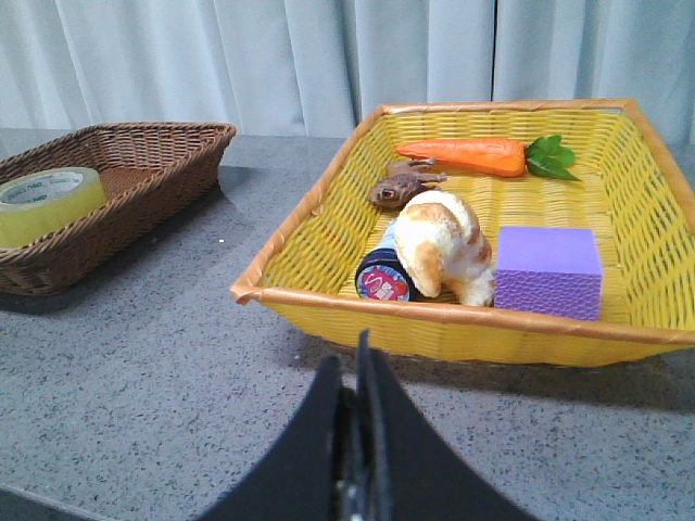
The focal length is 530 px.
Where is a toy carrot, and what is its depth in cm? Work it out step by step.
Location: (497, 156)
Opposite edges: (396, 149), (573, 157)
Size in pixels = √((573 - 396)² + (157 - 149)²) = 177 px
Physical size ≈ 19.1 cm
Depth = focal length · physical size / size in pixels = 530 · 19.1 / 177 = 57.2 cm
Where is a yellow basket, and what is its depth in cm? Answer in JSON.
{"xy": [633, 198], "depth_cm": 46.3}
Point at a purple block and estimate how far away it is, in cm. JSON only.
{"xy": [548, 266], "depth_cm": 32.5}
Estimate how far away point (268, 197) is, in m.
0.634
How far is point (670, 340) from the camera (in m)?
0.274
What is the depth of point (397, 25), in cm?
71.7
